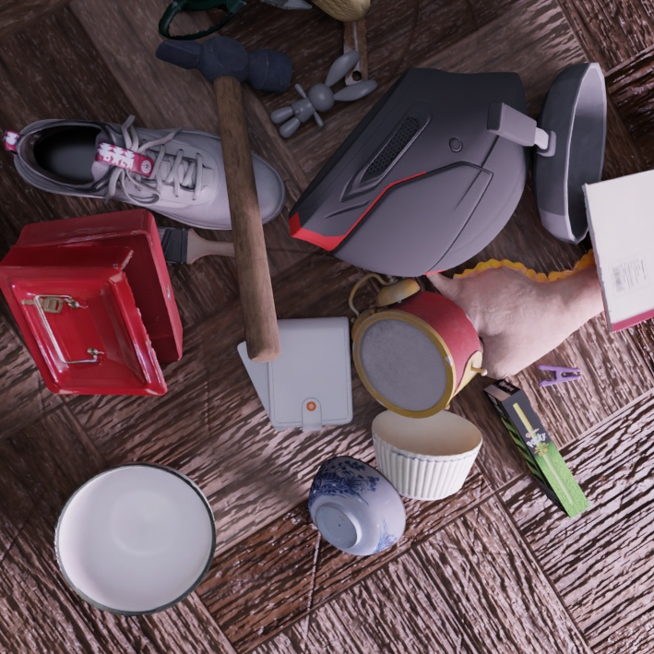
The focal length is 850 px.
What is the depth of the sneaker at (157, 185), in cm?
80.3
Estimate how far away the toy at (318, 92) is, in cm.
86.1
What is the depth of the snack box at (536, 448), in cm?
91.2
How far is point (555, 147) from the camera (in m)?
0.752
